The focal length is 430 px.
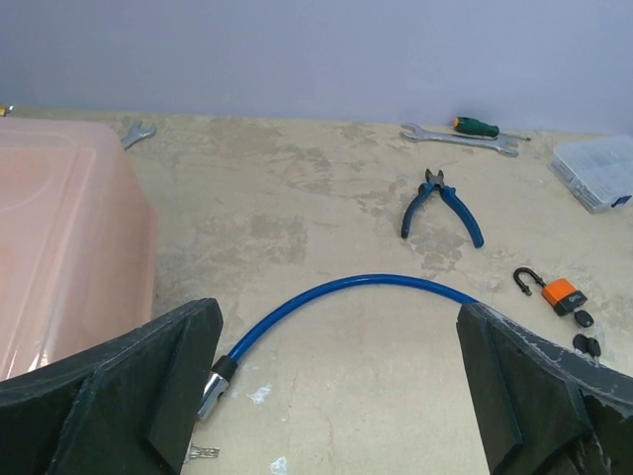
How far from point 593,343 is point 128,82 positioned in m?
0.734

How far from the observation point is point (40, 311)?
0.774ft

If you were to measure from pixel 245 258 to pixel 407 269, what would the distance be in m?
0.206

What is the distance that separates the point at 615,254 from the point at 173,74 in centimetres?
72.3

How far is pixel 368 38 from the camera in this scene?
2.068 feet

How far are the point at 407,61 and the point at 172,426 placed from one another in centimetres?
66.6

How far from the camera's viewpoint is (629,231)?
64.9 cm

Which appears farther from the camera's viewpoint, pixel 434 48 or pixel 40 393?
pixel 434 48

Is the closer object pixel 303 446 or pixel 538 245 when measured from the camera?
pixel 303 446

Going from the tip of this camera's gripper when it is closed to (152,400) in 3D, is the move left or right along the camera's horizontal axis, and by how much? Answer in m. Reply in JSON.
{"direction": "left", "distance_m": 0.046}

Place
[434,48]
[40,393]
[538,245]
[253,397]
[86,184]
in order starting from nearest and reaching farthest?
[40,393] → [86,184] → [253,397] → [538,245] → [434,48]

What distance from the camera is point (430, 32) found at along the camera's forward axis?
2.071 feet

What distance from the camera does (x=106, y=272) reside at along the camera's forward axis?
0.978 ft

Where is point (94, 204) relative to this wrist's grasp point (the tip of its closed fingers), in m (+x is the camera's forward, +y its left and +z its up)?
(0.146, 0.152, 0.047)

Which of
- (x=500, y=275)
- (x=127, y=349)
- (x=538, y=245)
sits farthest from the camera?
(x=538, y=245)

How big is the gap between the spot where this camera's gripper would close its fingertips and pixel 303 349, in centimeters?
33.1

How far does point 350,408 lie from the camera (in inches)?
16.91

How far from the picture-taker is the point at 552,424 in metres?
0.075

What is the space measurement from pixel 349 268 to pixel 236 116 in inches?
13.09

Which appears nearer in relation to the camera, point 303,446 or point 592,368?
point 592,368

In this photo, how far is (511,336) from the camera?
101 mm

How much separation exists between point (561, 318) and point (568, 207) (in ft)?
0.762

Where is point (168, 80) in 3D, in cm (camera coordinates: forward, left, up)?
(65.2, 21.6, 23.1)

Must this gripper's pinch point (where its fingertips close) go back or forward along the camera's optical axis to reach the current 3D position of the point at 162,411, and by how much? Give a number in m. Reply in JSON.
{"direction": "back", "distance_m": 0.039}

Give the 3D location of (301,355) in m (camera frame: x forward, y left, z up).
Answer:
(0.459, 0.015, -0.127)

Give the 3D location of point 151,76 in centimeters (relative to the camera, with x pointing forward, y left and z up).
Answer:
(64.6, 23.8, 23.4)

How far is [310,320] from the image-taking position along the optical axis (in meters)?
0.486
